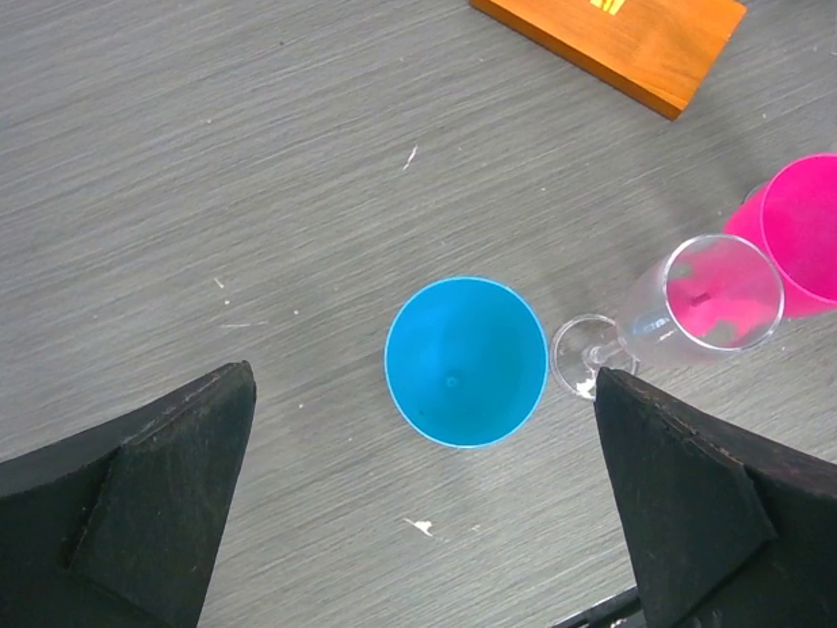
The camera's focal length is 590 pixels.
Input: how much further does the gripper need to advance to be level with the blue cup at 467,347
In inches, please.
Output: 5.7 in
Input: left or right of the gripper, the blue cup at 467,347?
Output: Right
